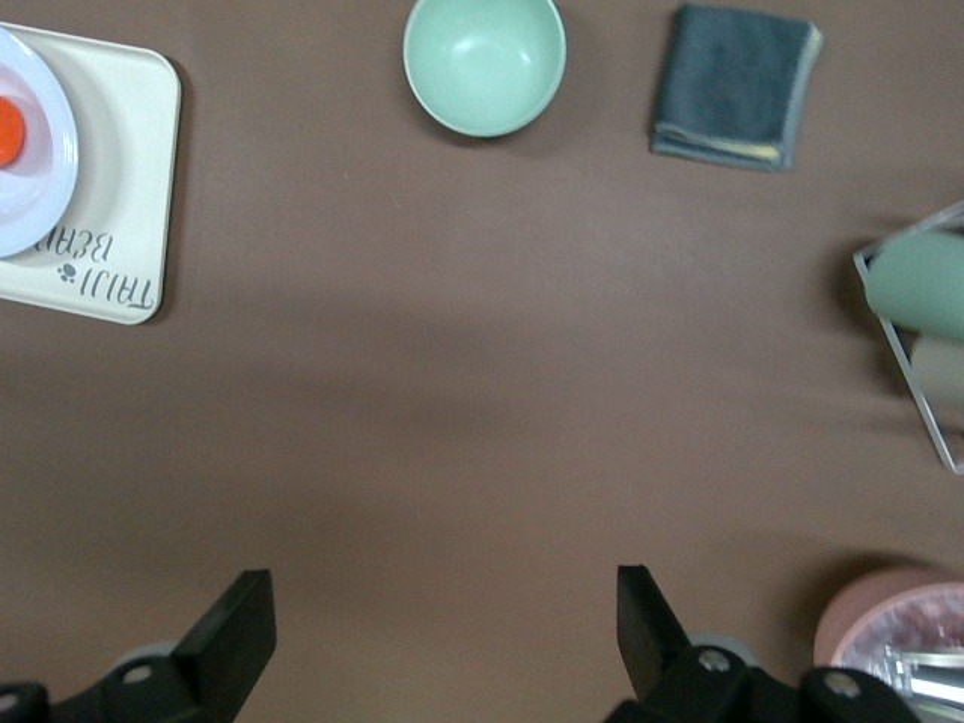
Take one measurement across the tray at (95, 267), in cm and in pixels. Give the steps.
Actual size ≈ 26.7 cm
Edges: (66, 310), (92, 40)
Size in pixels = sqrt((92 - 66)^2 + (310 - 40)^2) = 271 px
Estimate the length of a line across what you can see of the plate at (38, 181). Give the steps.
Actual size ≈ 17.3 cm
Edges: (39, 56), (39, 240)
Size in pixels = 240 - 56 = 184 px
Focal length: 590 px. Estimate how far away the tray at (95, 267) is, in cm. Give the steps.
Depth = focal length * actual size / size in pixels = 590 * 26.7 / 271 = 58.1 cm
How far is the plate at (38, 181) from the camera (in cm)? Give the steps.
Depth = focal length * actual size / size in pixels = 590 * 17.3 / 184 = 55.5 cm
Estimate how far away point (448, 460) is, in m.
0.595
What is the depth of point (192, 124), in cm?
56.6
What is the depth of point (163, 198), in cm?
57.6
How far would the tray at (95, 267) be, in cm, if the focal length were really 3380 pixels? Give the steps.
Depth = focal length * actual size / size in pixels = 3380 * 26.7 / 271 = 333.0 cm
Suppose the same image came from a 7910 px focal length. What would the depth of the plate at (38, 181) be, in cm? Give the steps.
Depth = focal length * actual size / size in pixels = 7910 * 17.3 / 184 = 743.7 cm
